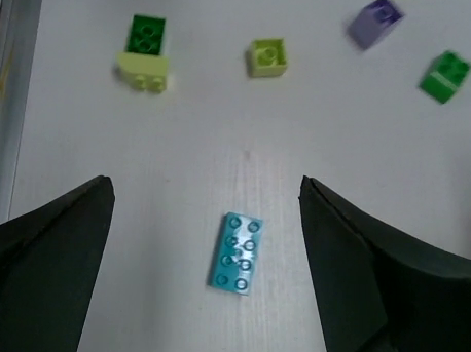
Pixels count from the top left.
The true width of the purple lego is 3.5 centimetres.
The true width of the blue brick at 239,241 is 3.4 centimetres.
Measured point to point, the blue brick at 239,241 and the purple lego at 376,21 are 25.3 centimetres apart.
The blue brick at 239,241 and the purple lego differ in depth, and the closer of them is the blue brick.
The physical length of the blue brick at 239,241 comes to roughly 6.3 centimetres.
